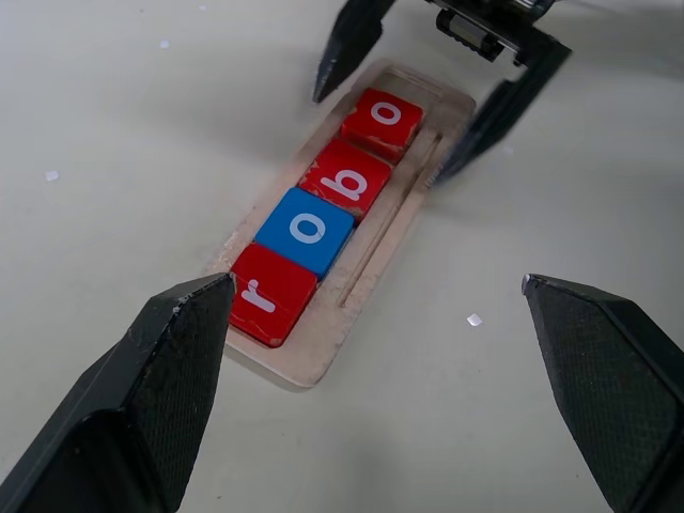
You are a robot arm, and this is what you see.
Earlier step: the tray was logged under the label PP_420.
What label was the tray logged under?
PP_420
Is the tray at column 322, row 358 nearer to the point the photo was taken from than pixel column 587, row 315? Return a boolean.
False
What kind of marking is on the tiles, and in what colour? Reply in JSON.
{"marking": "lowercase letters", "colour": "white"}
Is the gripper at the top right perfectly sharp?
No, the gripper at the top right looks somewhat blurred.
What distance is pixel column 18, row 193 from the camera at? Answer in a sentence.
I'd say 172 mm.
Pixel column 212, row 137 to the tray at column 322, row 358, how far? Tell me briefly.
Estimated: 114 mm.
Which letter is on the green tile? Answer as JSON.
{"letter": null, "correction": "There is no green tile; the tiles are red and blue."}
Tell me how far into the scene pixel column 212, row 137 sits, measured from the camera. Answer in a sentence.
That's 195 mm.
